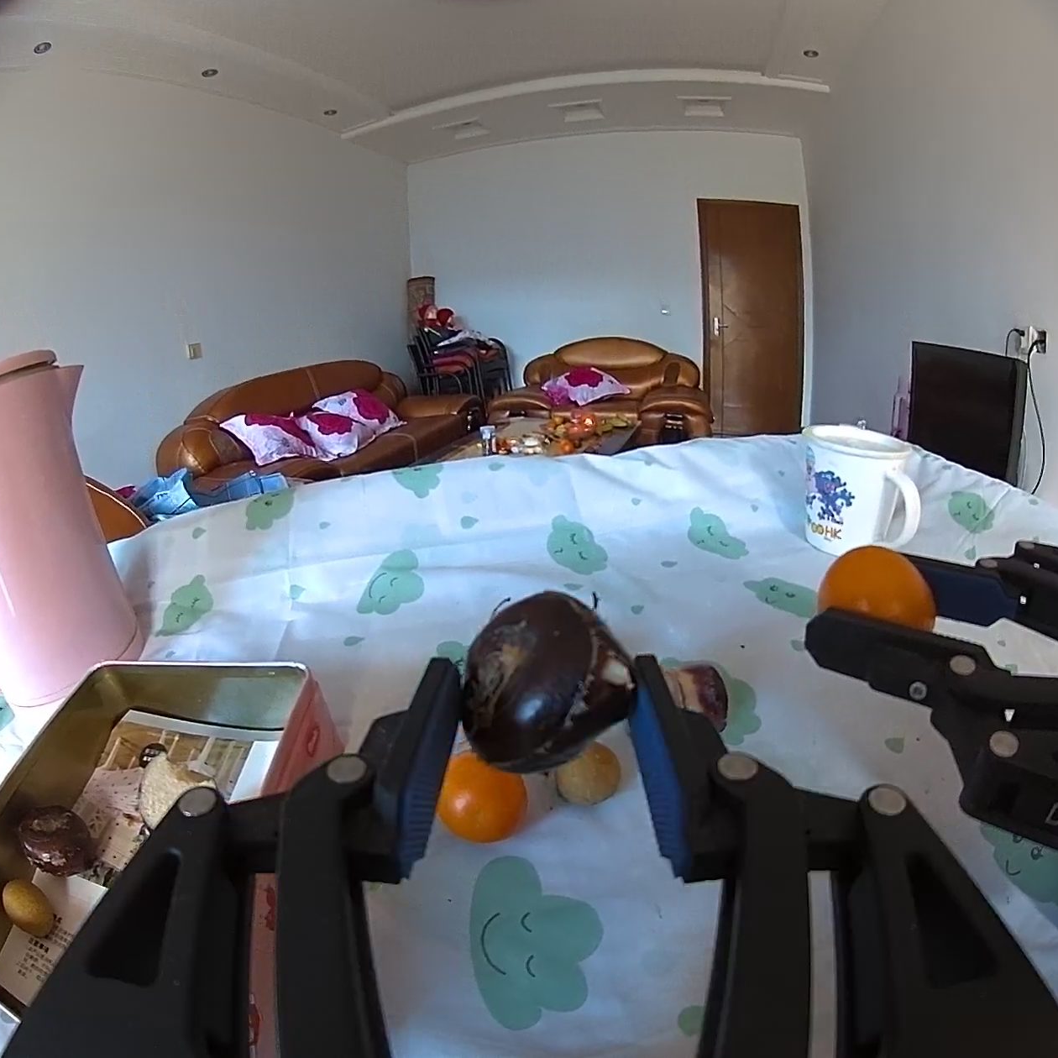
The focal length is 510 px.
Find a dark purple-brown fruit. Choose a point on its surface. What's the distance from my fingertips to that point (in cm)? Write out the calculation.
Where the fingertips would meet: pixel (541, 674), depth ~ 13.1 cm
Dark purple-brown fruit: pixel (549, 693), depth ~ 10.1 cm
Forward = object depth - fingertip depth = 10.1 - 13.1 = -3.0 cm
Right of the fingertips ~ 0.2 cm
Down from the fingertips ~ -0.4 cm
Total distance = sqrt(forward**2 + right**2 + down**2) = sqrt((-3.0)**2 + 0.2**2 + (-0.4)**2) = 3.0 cm
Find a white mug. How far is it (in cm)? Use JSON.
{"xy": [851, 488], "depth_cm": 35.1}
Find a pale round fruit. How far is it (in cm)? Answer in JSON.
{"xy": [589, 773], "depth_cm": 18.4}
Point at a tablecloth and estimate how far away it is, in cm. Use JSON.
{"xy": [532, 950], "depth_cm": 12.9}
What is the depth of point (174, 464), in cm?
200.0
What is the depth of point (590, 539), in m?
0.419
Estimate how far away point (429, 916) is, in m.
0.141
